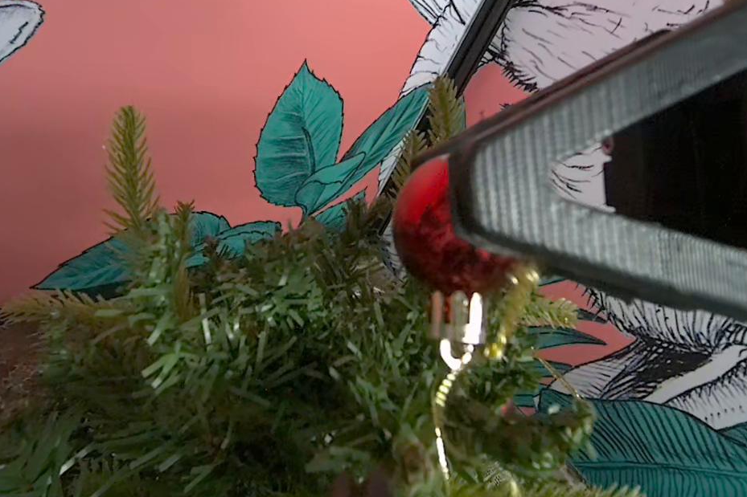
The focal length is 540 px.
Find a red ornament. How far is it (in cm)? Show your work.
Pixel: (454, 266)
Opposite edges: (405, 183), (481, 292)
Apparent size = sqrt((481 - 405)**2 + (292 - 183)**2) = 133 px
True size ~ 2.4 cm
Depth = focal length * true size / apparent size = 540 * 2.4 / 133 = 9.7 cm
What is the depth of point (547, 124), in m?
0.088
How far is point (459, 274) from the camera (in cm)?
10.2
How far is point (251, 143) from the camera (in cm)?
67.1
